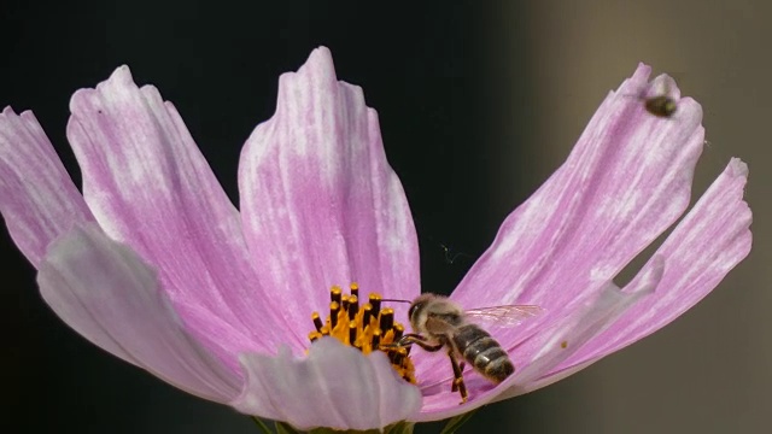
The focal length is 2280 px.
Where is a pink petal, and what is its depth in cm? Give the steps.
Pixel: (169, 209)
Endpoints: (92, 91), (258, 349)
Size in pixels = √((258 − 92)² + (349 − 91)²) = 307 px
Physical size ≈ 3.2 cm
Distance = focal length × physical size / size in pixels = 2280 × 3.2 / 307 = 23.8 cm
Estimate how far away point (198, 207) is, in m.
0.243
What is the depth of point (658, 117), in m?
0.240
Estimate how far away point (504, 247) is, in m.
0.246
